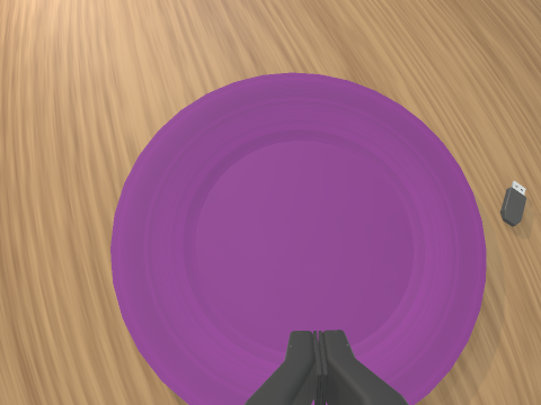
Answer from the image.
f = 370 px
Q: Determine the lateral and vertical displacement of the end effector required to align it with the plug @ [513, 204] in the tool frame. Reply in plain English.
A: 175 mm to the right and 23 mm up.
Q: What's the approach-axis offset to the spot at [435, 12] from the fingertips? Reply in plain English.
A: Something like 272 mm.
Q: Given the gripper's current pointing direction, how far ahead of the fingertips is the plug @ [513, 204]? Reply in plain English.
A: Approximately 144 mm.
